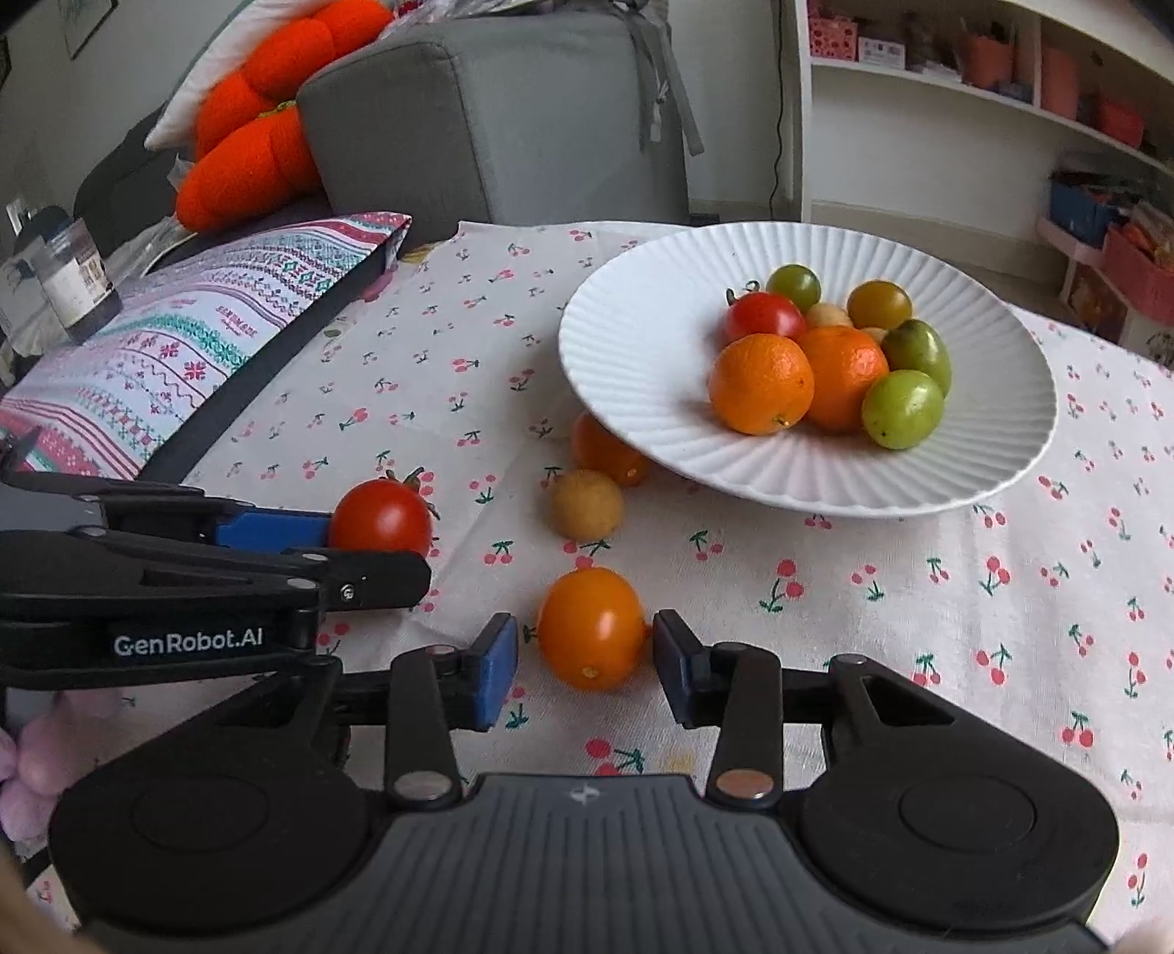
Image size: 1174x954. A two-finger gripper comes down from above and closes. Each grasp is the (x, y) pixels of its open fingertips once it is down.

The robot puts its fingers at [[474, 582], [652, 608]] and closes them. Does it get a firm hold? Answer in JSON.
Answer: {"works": false, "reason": "misses"}

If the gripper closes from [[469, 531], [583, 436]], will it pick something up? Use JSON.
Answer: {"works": false, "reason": "misses"}

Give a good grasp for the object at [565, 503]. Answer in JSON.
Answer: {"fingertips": [[533, 580], [649, 470]]}

